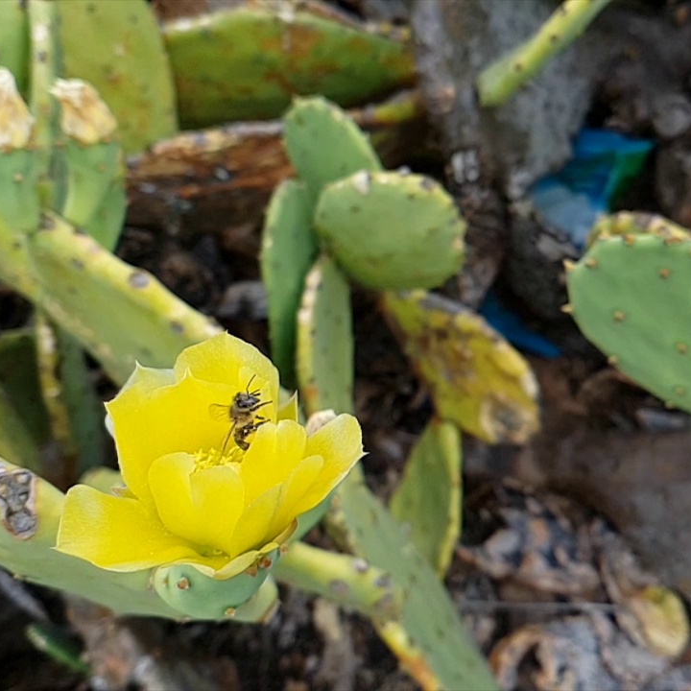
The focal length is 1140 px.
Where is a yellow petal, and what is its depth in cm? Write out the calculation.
Position in the image: (116, 533)
Opposite edges: (62, 514), (199, 557)
Span in the image = √((199 − 62)² + (557 − 514)²) = 144 px
Physical span ≈ 3.4 cm
Distance from the camera = focal length × physical span ÷ span in the image = 1140 × 3.4 ÷ 144 = 26.9 cm
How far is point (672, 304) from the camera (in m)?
0.424
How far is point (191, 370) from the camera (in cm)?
27.5
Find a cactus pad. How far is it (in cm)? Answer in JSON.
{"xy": [3, 516], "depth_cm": 31.2}
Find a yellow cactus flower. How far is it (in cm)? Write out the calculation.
Position in the image: (204, 468)
Opposite edges: (58, 547), (347, 415)
Span in the image = √((347 − 58)² + (547 − 415)²) = 318 px
Physical span ≈ 7.6 cm
Distance from the camera = focal length × physical span ÷ span in the image = 1140 × 7.6 ÷ 318 = 27.2 cm
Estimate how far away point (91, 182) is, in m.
0.436
